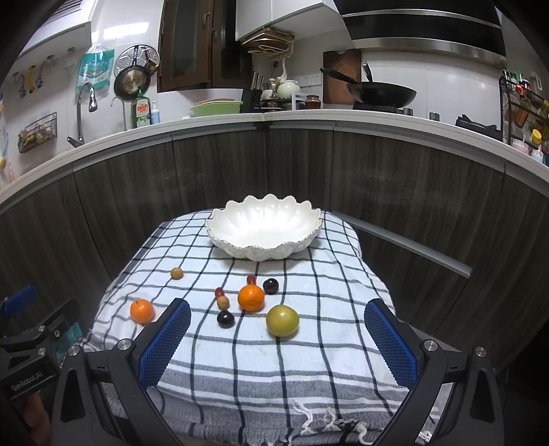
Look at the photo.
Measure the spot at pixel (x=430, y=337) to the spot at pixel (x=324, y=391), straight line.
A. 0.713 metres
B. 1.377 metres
A

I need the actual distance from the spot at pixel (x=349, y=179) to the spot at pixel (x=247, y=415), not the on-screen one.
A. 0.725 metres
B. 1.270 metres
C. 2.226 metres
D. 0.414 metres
A

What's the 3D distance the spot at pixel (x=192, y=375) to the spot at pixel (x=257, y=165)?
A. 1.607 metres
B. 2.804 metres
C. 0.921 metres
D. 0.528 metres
C

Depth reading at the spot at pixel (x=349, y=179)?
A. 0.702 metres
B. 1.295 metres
A

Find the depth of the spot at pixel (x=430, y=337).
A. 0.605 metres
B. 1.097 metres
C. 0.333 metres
A

